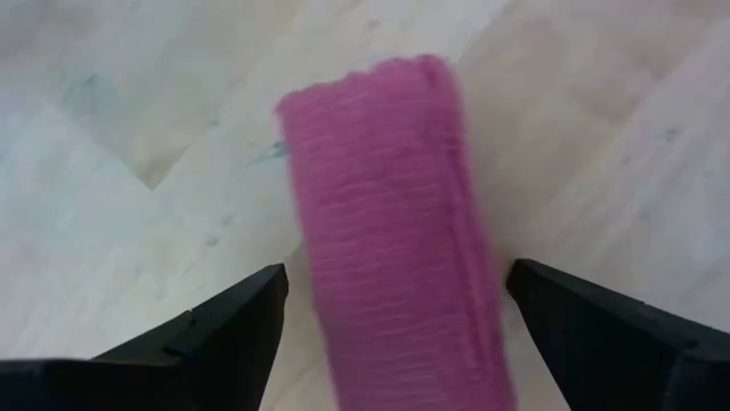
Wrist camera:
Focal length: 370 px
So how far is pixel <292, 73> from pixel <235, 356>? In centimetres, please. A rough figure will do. 8
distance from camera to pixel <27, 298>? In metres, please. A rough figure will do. 0.13
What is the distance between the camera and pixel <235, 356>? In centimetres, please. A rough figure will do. 7
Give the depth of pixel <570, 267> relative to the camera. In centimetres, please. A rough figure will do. 11
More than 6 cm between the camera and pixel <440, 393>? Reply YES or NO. YES
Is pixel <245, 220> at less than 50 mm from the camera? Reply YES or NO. NO
